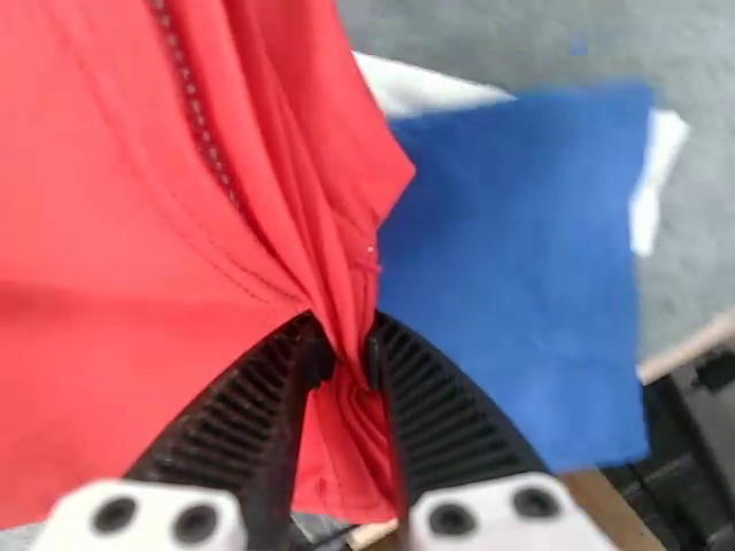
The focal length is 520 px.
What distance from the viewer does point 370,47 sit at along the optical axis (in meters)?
0.210

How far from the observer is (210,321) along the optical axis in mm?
170

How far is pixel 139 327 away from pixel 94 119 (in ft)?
0.215

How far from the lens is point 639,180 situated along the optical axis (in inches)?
8.51

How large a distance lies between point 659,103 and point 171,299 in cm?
20.8

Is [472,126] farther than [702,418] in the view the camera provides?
No

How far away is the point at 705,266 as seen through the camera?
0.770 feet

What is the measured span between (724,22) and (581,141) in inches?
3.10

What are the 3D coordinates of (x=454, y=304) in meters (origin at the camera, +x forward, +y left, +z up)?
(0.228, -0.041, -0.016)

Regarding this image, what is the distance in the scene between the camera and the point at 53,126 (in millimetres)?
150

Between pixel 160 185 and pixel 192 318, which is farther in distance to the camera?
pixel 192 318

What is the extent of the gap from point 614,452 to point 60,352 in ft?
0.789

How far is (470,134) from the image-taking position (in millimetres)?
210

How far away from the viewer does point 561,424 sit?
0.245 m

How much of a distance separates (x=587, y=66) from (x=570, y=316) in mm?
106

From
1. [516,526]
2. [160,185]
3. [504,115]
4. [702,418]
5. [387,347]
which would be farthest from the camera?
[702,418]

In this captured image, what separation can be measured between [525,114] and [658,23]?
68 millimetres

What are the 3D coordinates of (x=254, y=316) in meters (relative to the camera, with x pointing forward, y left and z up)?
(0.168, 0.034, -0.016)

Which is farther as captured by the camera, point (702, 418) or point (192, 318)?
point (702, 418)

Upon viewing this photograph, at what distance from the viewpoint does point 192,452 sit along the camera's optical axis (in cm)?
8.4

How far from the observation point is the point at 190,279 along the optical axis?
164mm

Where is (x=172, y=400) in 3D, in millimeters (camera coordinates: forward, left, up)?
(176, 64, -45)

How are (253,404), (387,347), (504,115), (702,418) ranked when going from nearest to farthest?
(253,404) < (387,347) < (504,115) < (702,418)
